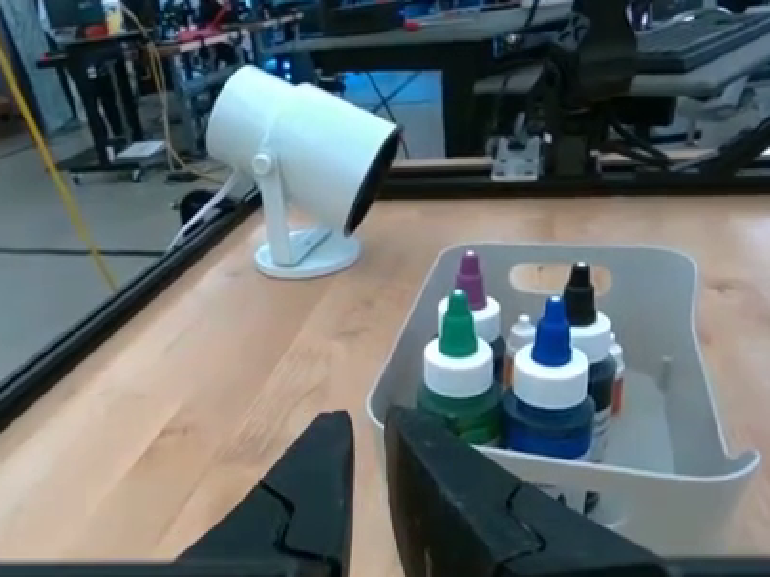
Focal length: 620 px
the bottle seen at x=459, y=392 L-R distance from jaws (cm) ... 5 to the right
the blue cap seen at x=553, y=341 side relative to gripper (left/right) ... right
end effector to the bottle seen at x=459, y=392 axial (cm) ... 12
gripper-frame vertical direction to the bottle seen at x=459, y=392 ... down
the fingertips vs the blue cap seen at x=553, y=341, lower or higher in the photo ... lower
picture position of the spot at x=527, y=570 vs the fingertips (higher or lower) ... lower
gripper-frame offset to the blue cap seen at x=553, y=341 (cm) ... 8 to the right, 3 down, 12 forward
